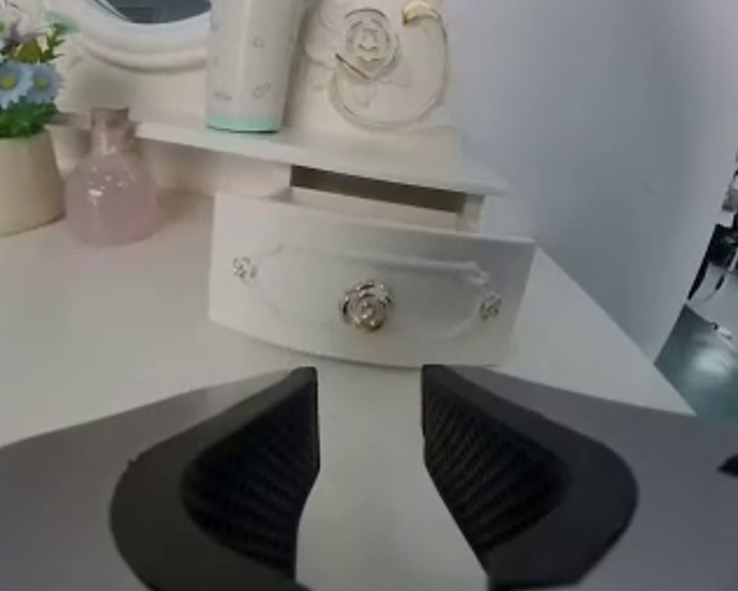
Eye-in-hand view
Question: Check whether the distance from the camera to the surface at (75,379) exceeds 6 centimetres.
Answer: yes

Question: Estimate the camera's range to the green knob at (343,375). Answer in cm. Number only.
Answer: green knob not visible

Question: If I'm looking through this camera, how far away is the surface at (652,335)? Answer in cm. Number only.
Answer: 52.2

